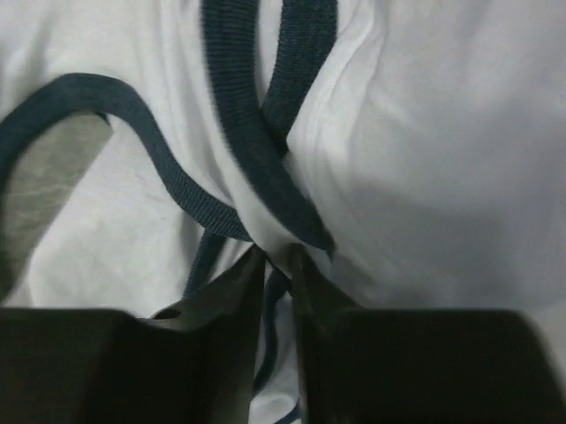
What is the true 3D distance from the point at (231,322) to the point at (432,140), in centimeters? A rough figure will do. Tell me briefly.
Taking depth into account, the point at (231,322) and the point at (432,140) are 9 cm apart.
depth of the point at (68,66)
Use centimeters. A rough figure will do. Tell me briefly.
The depth of the point at (68,66) is 17 cm.
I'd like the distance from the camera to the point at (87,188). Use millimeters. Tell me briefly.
The point at (87,188) appears at a camera distance of 155 mm.
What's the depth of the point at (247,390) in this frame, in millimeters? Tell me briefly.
From the lens, the point at (247,390) is about 92 mm away.
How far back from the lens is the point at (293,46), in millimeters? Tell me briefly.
The distance between the lens and the point at (293,46) is 129 mm.
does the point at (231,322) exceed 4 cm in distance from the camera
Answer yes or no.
yes
